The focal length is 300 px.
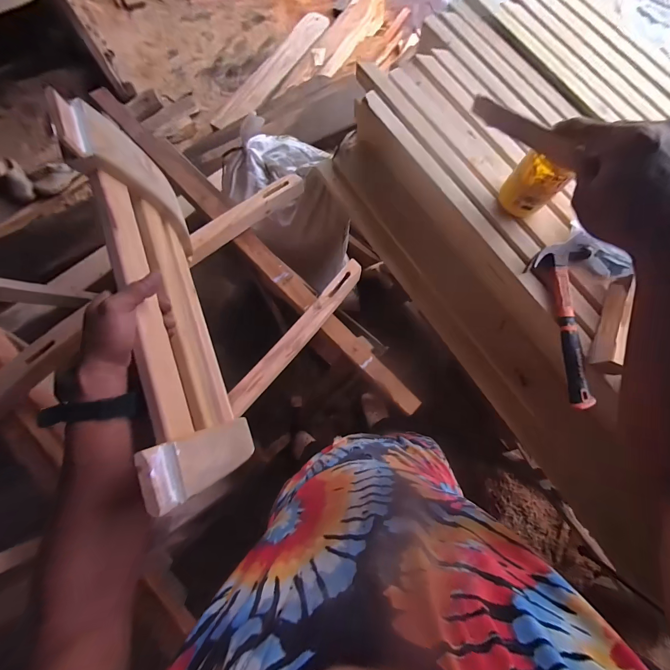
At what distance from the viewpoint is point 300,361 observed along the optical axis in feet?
4.659

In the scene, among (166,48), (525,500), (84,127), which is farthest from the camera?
(166,48)

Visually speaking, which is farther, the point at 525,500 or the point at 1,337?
the point at 525,500

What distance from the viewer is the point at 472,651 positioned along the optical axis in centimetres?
18.4

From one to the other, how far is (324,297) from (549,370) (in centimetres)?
52.3

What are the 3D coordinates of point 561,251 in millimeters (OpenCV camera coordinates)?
(452, -167, 599)

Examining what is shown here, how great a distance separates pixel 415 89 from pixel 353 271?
47.0cm

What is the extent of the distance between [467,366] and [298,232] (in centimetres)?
59.6

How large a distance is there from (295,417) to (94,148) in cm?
124.9

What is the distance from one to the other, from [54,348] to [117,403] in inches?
19.47

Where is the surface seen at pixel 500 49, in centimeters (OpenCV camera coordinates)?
(42.0, -72.5, 76.3)

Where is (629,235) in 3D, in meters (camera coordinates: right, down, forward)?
(0.247, -0.083, 0.252)

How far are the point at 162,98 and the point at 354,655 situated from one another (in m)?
2.577

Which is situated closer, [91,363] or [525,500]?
[91,363]

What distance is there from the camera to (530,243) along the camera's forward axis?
0.631m

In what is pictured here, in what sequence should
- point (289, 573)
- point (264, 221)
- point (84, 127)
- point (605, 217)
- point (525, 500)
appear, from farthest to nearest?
point (525, 500) → point (264, 221) → point (84, 127) → point (289, 573) → point (605, 217)

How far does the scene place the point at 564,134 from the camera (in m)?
0.293

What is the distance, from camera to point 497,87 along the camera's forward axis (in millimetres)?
735

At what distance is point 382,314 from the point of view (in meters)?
1.312

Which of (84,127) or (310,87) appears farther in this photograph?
(310,87)

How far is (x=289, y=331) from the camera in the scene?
65.0 centimetres

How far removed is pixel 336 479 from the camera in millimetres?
419

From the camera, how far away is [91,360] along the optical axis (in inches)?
13.13
